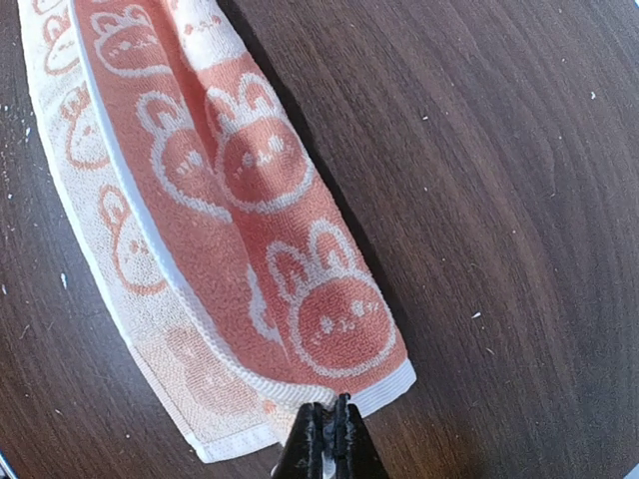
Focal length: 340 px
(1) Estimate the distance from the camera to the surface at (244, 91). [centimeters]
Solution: About 15.3 centimeters
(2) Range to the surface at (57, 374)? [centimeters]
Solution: About 15.6 centimeters
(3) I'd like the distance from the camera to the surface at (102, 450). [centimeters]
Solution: About 15.7 centimeters
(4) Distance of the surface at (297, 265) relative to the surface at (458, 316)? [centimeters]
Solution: About 8.8 centimeters
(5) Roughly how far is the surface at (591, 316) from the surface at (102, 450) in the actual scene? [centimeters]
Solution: About 32.8 centimeters
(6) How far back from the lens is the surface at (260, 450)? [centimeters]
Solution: About 16.0 centimeters
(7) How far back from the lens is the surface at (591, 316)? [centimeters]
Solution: About 16.6 centimeters
